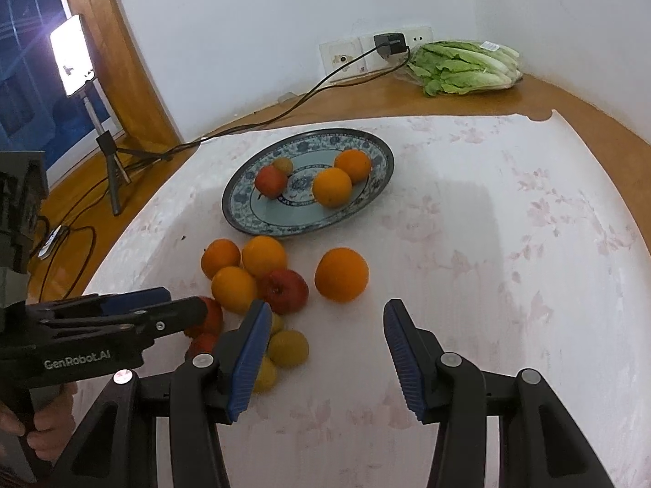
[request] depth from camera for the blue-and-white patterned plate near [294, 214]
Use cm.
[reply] 25.4 centimetres.
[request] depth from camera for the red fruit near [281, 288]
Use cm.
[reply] 17.4 centimetres.
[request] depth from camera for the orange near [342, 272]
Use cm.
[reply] 17.0 centimetres.
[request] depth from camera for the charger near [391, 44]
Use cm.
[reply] 44.0 centimetres.
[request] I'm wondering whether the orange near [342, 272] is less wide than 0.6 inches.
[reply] No.
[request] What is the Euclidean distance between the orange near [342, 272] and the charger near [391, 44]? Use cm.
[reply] 48.2 centimetres.
